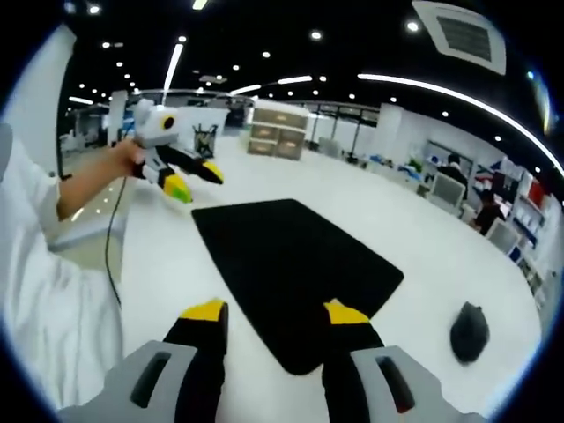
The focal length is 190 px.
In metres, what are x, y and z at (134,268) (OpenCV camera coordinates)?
(-0.146, 0.051, 0.144)

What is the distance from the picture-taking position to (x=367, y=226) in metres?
0.325

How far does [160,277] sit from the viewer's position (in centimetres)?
14.7

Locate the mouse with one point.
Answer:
(469, 332)

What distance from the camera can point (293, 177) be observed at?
540 mm

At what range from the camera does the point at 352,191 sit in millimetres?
530

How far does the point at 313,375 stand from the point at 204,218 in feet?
0.762

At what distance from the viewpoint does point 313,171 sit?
0.686 m

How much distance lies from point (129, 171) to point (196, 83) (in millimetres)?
6768

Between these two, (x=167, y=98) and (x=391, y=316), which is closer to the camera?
(x=391, y=316)

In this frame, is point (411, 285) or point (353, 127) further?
point (353, 127)

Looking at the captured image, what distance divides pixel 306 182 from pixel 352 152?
5.695 meters

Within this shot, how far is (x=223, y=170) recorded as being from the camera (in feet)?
1.626

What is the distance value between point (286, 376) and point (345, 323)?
0.060 metres

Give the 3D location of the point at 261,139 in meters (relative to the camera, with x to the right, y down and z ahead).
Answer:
(-0.067, -0.320, 0.713)

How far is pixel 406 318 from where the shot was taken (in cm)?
14.0

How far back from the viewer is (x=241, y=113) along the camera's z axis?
5.949 metres

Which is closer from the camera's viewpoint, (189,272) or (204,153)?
(189,272)
